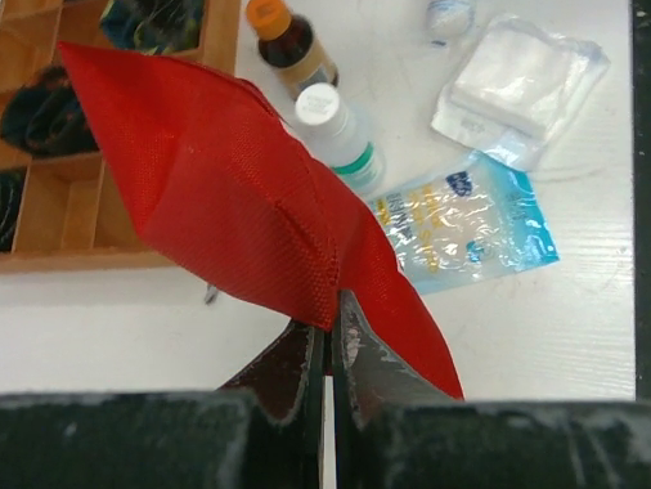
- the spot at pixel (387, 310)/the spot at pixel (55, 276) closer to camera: the spot at pixel (387, 310)
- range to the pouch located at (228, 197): 16 cm
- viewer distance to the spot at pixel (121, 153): 19 cm
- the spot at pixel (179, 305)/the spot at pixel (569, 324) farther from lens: the spot at pixel (179, 305)
